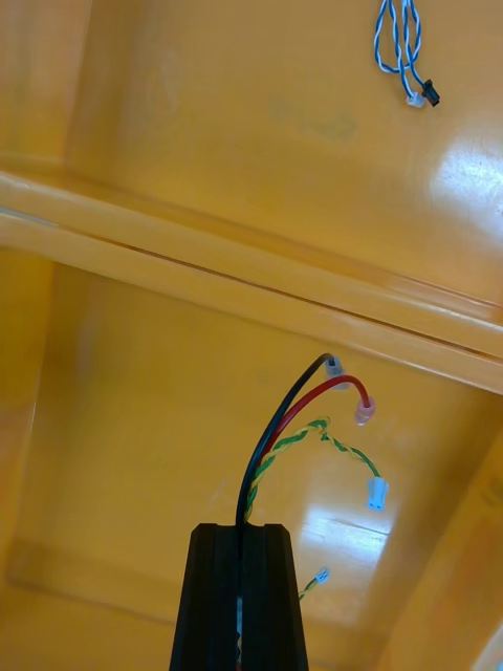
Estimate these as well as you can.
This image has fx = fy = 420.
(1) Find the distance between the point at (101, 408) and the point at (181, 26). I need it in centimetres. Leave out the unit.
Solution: 22.8
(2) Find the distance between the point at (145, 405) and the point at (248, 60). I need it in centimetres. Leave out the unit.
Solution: 21.1
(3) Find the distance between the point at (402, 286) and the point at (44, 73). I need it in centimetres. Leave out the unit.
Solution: 20.5
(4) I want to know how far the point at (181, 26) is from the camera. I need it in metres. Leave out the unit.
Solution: 0.212
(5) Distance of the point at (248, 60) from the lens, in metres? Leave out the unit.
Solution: 0.215
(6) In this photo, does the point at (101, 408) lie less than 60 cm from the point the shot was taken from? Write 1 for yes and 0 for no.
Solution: 1
